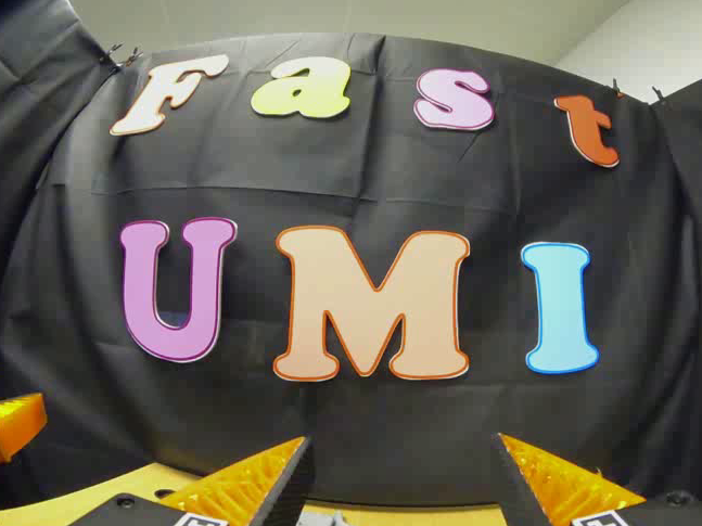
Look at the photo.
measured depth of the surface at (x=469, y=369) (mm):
606
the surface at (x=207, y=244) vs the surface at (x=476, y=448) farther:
surface at (x=207, y=244)
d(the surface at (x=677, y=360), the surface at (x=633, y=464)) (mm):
315
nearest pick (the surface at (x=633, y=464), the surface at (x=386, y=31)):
surface at (x=633, y=464)
